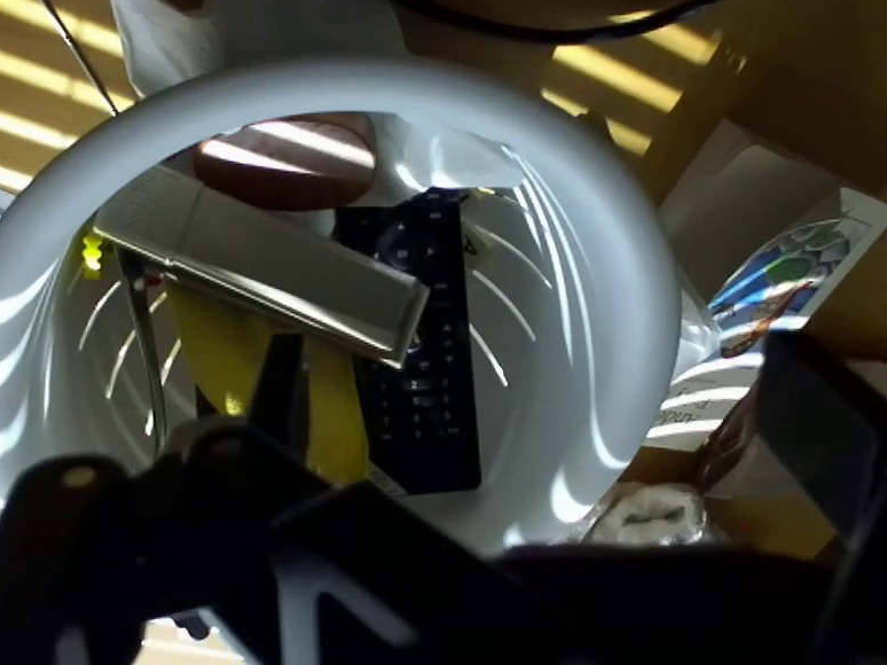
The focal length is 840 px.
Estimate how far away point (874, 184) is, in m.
0.50
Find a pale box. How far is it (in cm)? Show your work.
Position in the image: (272, 257)
Endpoints: (241, 306), (281, 217)
Size in the image = sqrt((281 - 241)^2 + (306 - 217)^2) = 98 px
Actual size: about 3.7 cm
Depth = focal length * actual size / size in the image = 840 * 3.7 / 98 = 31.7 cm
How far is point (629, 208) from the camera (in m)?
0.28
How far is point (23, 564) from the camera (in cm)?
9.1
